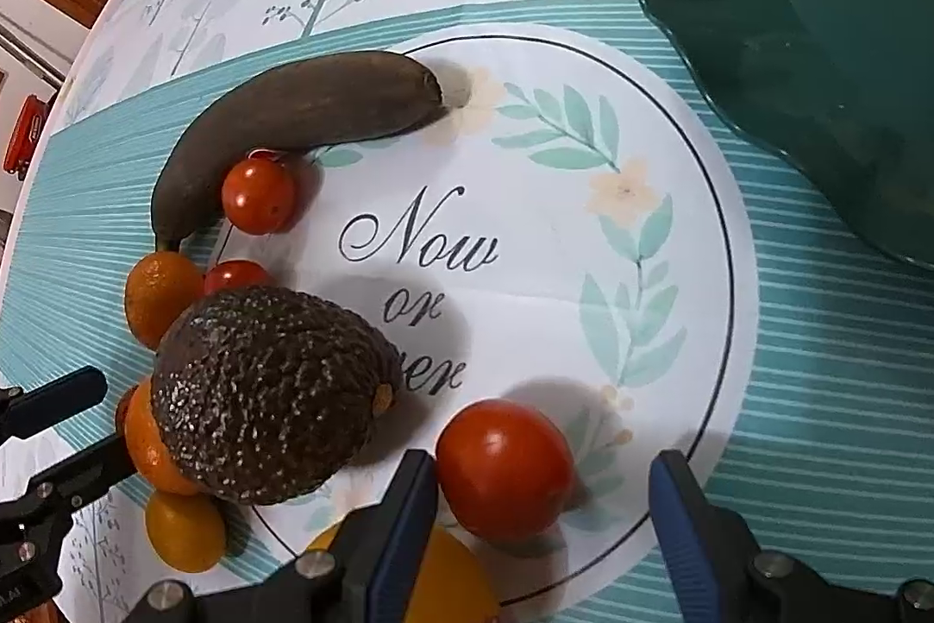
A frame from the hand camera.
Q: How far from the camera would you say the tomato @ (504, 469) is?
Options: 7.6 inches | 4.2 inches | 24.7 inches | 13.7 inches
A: 4.2 inches
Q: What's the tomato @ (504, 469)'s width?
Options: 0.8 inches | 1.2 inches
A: 1.2 inches
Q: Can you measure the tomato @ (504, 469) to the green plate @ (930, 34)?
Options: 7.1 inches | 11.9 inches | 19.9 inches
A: 7.1 inches
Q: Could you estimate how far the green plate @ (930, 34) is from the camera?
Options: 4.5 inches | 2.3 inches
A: 4.5 inches
